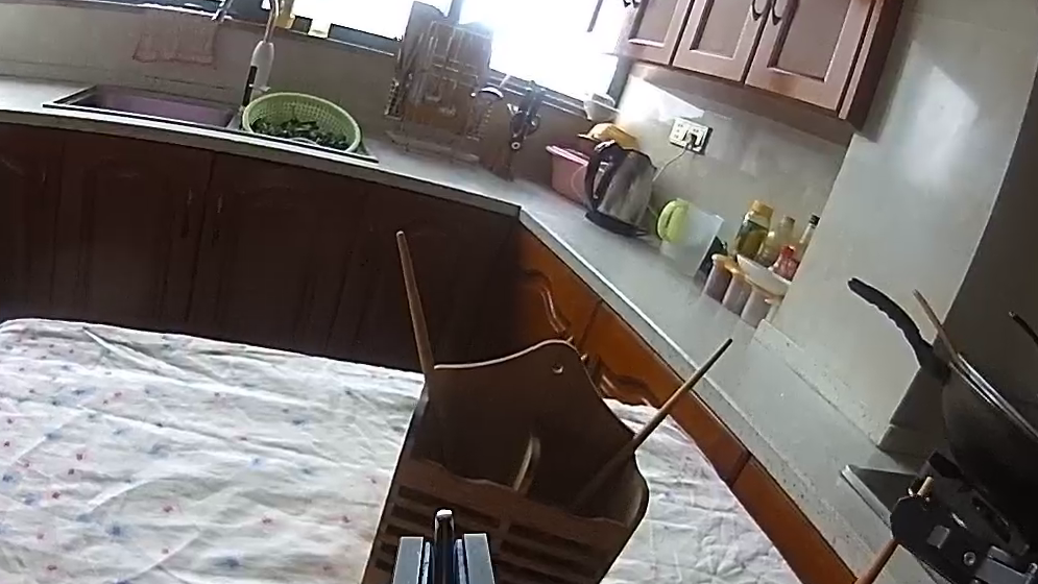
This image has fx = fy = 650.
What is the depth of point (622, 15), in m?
1.60
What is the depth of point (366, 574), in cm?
40.5
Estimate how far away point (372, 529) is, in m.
0.47
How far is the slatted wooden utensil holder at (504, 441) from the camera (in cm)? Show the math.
Actual size: about 14.7 cm
Opposite edges: (400, 450), (640, 520)
Size in pixels = sqrt((640 - 400)^2 + (520 - 450)^2) = 250 px
Distance = focal length * actual size / size in pixels = 650 * 14.7 / 250 = 38.2 cm
